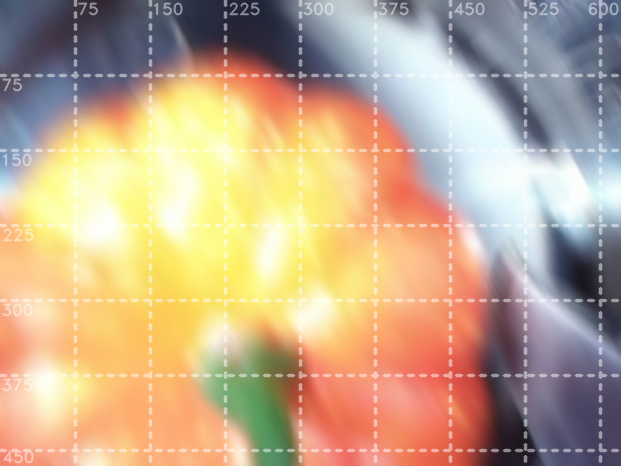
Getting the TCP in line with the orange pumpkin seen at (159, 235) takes 0.007 metres to the left and 0.020 metres up.
